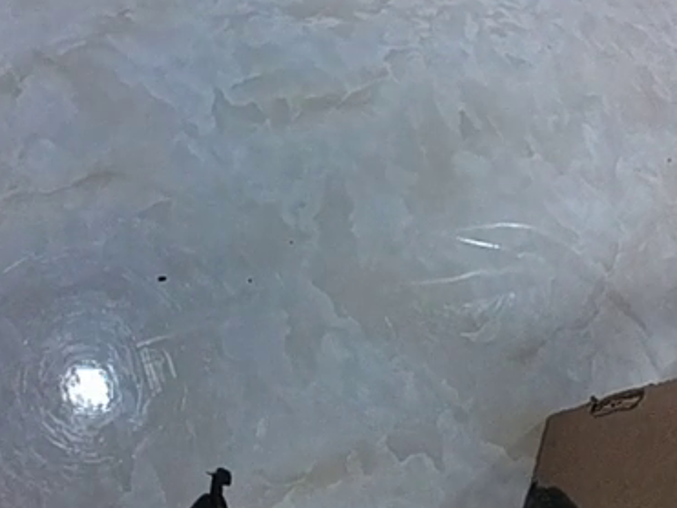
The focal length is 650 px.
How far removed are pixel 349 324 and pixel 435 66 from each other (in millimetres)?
133

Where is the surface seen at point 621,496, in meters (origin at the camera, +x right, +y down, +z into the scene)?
(0.083, 0.074, 0.172)

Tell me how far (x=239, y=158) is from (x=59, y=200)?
0.071 metres

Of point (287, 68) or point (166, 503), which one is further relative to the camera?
point (287, 68)

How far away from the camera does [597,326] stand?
0.266 m

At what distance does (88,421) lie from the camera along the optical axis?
19.8 centimetres

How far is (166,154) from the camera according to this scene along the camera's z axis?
23.9 centimetres

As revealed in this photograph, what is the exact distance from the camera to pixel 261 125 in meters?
0.254

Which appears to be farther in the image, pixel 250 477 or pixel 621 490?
pixel 250 477

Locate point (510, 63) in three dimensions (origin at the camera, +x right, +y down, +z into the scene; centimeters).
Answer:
(8.6, -9.5, 30.6)

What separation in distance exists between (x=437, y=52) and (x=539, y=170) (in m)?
0.074

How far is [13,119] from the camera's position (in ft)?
0.736

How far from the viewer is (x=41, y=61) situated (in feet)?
0.774

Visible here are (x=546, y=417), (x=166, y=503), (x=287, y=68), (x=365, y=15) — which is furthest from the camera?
(x=365, y=15)

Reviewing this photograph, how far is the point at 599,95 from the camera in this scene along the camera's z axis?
1.041 ft

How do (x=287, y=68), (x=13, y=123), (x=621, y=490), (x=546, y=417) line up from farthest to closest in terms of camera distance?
(x=287, y=68)
(x=546, y=417)
(x=13, y=123)
(x=621, y=490)

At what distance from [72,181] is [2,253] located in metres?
0.037

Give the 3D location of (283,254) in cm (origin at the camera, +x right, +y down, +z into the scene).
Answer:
(-2.0, 0.0, 23.8)

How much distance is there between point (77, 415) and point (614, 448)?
0.174 metres

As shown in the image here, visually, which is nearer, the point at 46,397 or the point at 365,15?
the point at 46,397

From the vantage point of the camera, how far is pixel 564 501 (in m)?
0.086

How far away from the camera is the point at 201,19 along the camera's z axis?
0.264 m

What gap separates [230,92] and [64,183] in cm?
7.7
